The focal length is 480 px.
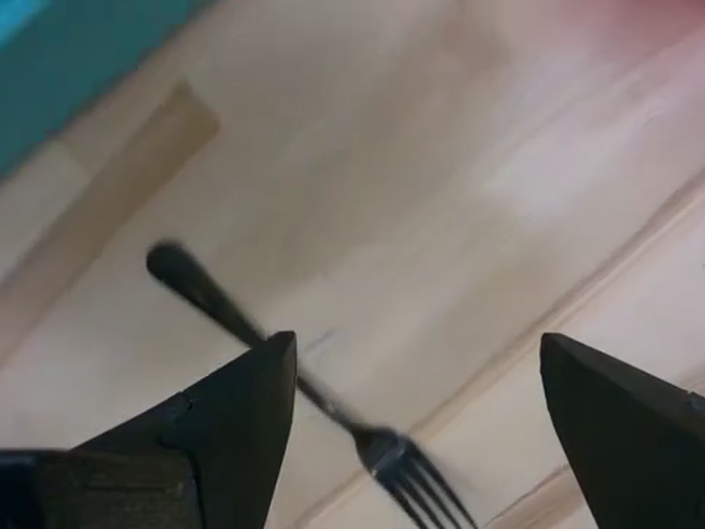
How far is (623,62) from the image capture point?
0.168 meters

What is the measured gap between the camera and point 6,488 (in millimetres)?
36

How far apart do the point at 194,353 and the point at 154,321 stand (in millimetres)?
21

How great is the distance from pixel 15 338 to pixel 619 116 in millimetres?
262

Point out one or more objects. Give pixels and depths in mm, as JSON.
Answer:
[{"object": "dark-handled fork", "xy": [213, 300], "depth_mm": 198}]

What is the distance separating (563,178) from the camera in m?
0.177

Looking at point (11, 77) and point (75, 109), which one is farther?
point (75, 109)

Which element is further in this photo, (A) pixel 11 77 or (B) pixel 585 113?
(B) pixel 585 113

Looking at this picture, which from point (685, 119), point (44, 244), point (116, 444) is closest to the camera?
point (116, 444)

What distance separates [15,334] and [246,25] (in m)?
0.161

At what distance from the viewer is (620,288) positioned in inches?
7.14

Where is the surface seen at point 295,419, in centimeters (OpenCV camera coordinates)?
(-2.4, 6.6, 20.4)

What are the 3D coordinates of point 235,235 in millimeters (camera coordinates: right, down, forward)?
(-46, -11, 193)

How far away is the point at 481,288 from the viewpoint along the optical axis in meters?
0.187

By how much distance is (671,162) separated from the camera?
0.564 feet

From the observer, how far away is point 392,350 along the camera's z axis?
0.638 ft

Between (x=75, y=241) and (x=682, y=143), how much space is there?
0.241 metres

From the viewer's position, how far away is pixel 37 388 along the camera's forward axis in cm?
21.2
